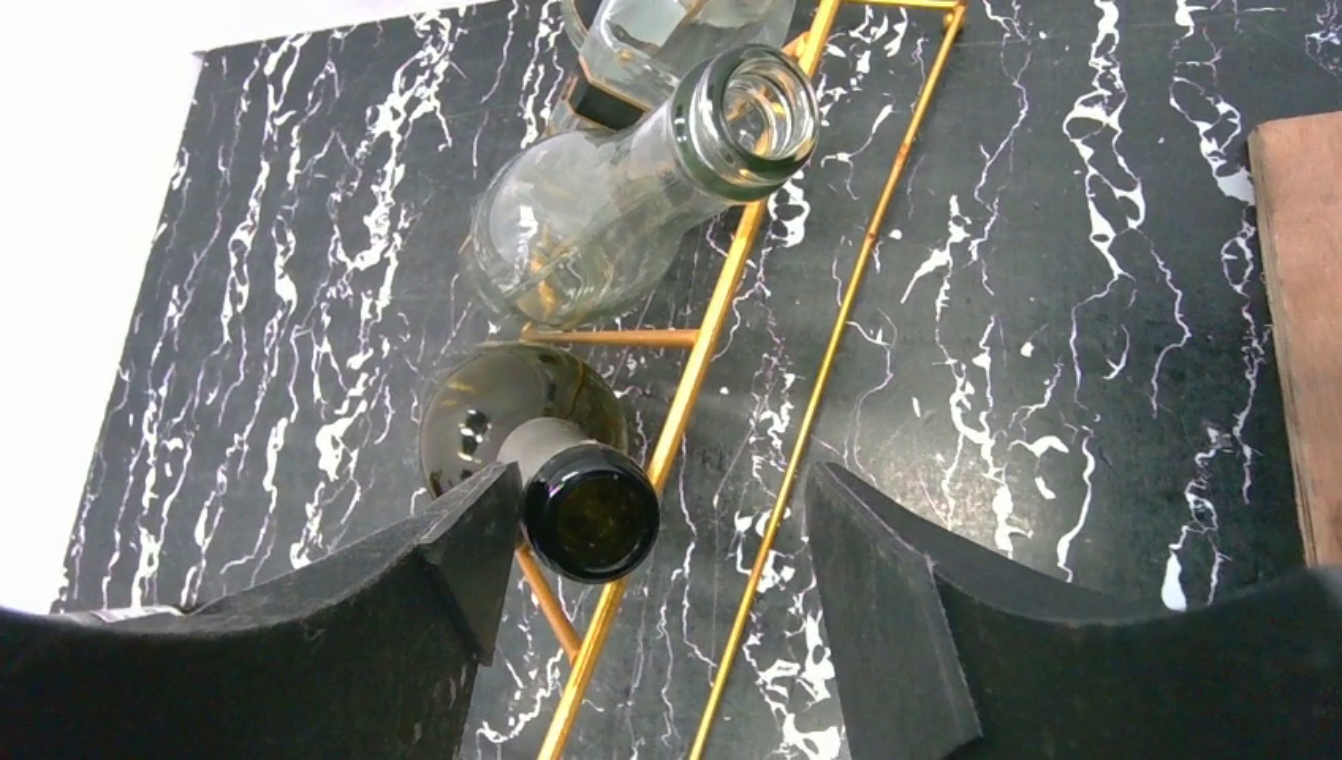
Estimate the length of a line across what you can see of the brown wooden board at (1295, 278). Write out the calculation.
True span ≈ 16.2 cm
Endpoints: (1295, 117), (1295, 478)
Span in pixels = 478 − 117 = 361 px
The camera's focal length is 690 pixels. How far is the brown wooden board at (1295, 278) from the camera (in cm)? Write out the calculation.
Depth = focal length × true span / span in pixels = 690 × 16.2 / 361 = 31.0 cm
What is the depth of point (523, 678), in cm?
39.2
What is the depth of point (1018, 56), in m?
0.370
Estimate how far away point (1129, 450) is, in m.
0.313
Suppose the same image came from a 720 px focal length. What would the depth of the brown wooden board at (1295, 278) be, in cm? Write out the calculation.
Depth = focal length × true span / span in pixels = 720 × 16.2 / 361 = 32.3 cm
